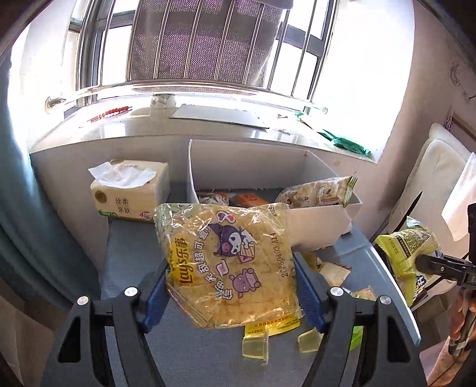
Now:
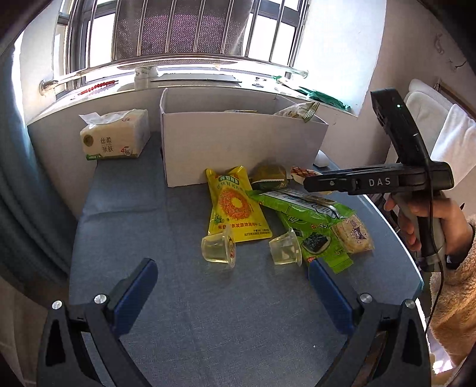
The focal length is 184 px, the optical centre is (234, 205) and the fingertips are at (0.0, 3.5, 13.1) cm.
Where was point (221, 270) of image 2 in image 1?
[255, 362]
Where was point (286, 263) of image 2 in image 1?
[311, 352]
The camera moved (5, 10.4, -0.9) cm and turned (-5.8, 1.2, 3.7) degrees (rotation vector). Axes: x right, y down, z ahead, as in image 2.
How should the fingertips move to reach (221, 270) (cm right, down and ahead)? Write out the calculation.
Match in image 1: (255, 362)
Lens distortion: too large to triangulate
Estimated depth ≈ 19.6 cm
Right of the camera ≈ -1.5 cm
Down from the camera ≈ 7.2 cm
Offset = (right, down, depth) - fingertips = (-1.5, 7.2, 19.6) - (0.0, 3.5, 13.1) = (-1.5, 3.7, 6.5) cm
Between the fingers? no
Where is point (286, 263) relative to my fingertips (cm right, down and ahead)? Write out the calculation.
Match in image 1: (311, 352)
Lens distortion: too large to triangulate
Estimated depth ≈ 20.2 cm
Right of the camera ≈ 6.1 cm
Down from the camera ≈ 6.7 cm
Offset = (right, down, depth) - fingertips = (6.1, 6.7, 20.2) - (0.0, 3.5, 13.1) = (6.1, 3.2, 7.1) cm
Between the fingers? no
